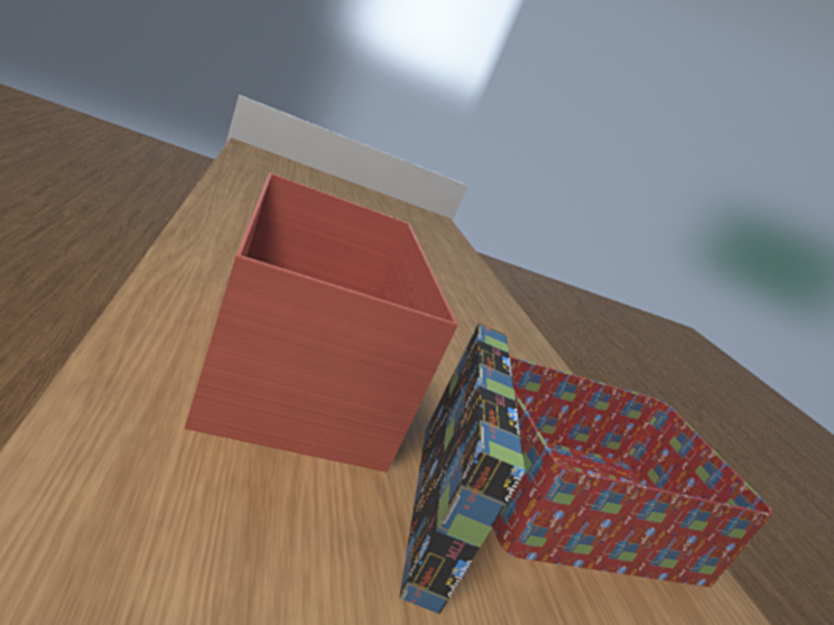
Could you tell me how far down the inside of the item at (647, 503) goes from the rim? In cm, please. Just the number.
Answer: 10.7
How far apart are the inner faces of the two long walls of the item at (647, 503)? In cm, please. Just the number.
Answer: 20.4
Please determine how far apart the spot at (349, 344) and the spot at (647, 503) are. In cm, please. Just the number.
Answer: 32.5
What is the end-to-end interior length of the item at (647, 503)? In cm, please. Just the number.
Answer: 27.7
